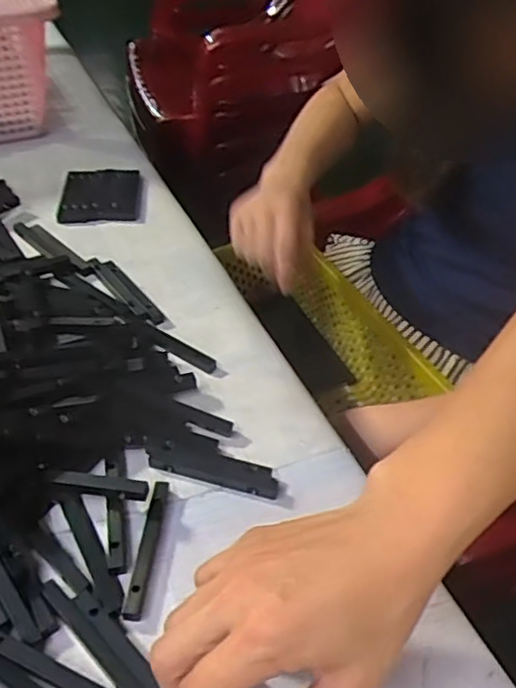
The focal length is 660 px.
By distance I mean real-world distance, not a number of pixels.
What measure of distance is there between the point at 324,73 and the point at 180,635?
1.036 m

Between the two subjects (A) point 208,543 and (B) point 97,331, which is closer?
(A) point 208,543

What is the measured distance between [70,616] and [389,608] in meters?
0.154

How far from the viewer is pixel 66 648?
12.16 inches

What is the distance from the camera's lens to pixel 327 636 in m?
0.246

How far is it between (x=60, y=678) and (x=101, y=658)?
2.0 cm

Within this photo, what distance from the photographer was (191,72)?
42.07 inches

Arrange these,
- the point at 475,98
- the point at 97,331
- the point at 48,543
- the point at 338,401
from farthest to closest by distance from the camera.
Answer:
the point at 338,401, the point at 475,98, the point at 97,331, the point at 48,543

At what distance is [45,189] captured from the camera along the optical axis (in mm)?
590

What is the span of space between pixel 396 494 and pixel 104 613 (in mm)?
150

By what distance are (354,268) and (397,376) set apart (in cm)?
15.5

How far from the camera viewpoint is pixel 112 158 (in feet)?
2.057

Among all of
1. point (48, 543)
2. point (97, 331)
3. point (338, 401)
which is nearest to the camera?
point (48, 543)

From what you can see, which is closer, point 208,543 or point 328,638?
point 328,638

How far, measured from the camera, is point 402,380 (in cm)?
63.8

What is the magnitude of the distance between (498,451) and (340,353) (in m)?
0.461

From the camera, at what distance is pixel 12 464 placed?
358mm

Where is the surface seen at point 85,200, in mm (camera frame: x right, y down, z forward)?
(-146, -121, 566)

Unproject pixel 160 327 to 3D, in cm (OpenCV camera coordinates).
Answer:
(-6.9, -1.2, 47.1)

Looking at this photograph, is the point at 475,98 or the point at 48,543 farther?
the point at 475,98

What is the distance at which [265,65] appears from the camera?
39.68 inches

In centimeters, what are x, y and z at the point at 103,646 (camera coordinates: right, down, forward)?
(-7.1, 14.0, 30.7)

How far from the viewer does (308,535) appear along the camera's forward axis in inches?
11.00
